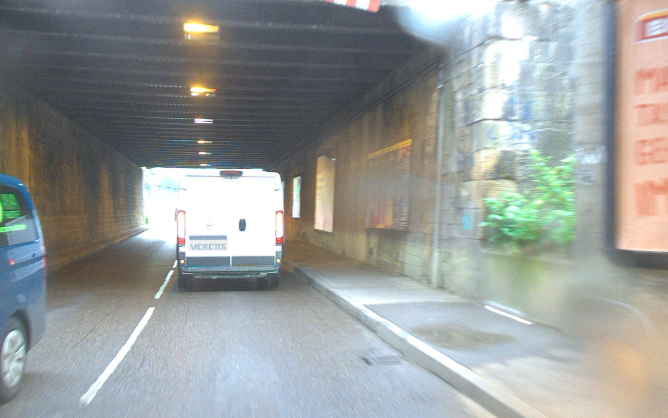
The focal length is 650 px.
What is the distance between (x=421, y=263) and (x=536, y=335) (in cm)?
526

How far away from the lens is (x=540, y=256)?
8516 mm

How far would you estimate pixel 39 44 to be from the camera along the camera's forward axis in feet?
45.1

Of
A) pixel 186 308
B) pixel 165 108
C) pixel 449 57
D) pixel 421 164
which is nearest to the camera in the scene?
pixel 186 308

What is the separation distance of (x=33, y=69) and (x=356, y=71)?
7.43 meters

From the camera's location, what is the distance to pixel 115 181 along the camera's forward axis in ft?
108

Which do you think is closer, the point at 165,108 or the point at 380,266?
the point at 380,266

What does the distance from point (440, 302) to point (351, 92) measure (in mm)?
9169

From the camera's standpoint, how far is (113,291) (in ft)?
42.1

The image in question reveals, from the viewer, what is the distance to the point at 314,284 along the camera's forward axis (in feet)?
44.5

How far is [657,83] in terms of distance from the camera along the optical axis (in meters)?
6.63

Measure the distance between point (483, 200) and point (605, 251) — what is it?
302cm

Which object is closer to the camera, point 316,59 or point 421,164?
point 421,164

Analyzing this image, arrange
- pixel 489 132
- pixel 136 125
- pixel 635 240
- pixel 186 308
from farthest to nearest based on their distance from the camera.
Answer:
pixel 136 125, pixel 186 308, pixel 489 132, pixel 635 240

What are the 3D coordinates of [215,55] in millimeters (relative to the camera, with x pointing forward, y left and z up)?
(14438, 2641, 3255)

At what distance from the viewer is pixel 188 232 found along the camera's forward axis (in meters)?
11.7

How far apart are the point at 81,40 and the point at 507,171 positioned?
8.26m

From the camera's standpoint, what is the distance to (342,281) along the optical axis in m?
13.0

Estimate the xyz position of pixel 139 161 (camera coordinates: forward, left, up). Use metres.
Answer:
(41.55, 12.45, 2.89)

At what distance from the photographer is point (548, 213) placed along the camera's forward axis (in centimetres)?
849

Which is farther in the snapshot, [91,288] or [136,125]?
[136,125]

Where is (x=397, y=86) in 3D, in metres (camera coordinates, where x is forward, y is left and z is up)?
(14.52, -1.41, 2.62)

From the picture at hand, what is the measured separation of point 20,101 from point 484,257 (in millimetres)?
12547
